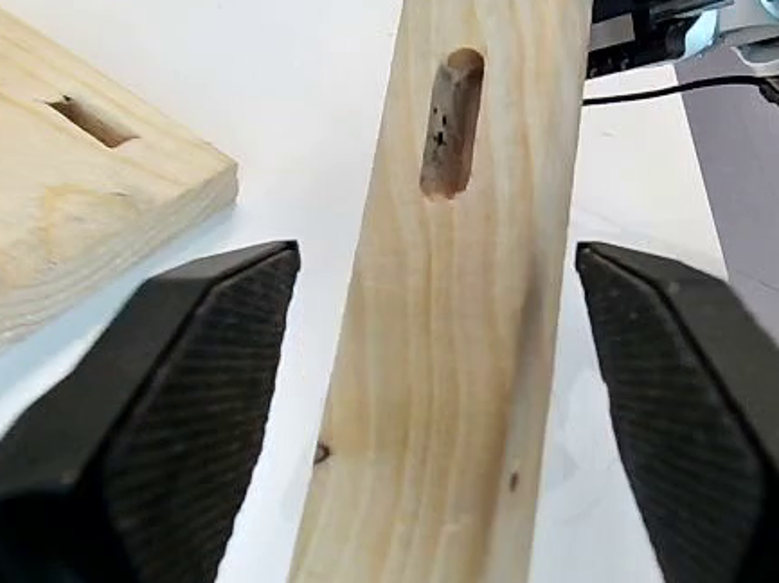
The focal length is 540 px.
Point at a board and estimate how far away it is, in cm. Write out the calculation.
Pixel: (425, 477)
Endpoints: (372, 171), (569, 197)
Span in pixels = sqrt((569 - 372)^2 + (197 - 171)^2) = 199 px
Physical span: about 3.8 cm
Depth = focal length * physical span / span in pixels = 540 * 3.8 / 199 = 10.3 cm
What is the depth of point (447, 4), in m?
0.111
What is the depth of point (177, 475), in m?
0.061
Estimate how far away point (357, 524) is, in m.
0.094
